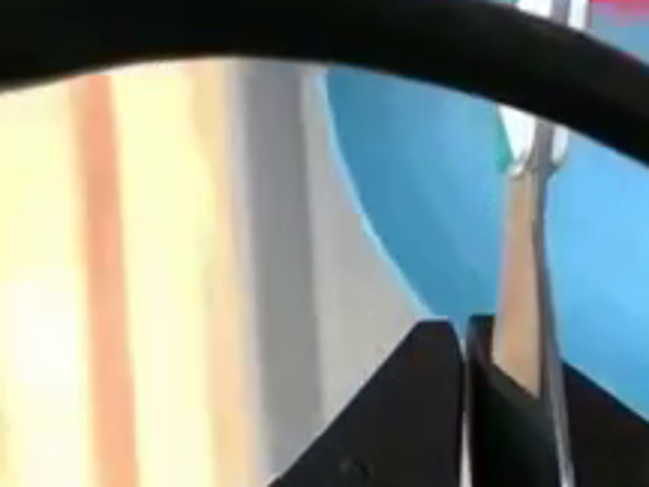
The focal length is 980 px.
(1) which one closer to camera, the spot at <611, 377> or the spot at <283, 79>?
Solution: spot at <611, 377>
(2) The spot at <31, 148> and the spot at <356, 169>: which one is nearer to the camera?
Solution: spot at <356, 169>
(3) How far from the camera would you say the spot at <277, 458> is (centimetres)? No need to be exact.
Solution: 35
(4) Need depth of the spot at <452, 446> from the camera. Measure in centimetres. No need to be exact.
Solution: 7
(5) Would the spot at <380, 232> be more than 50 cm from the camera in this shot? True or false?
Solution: False.
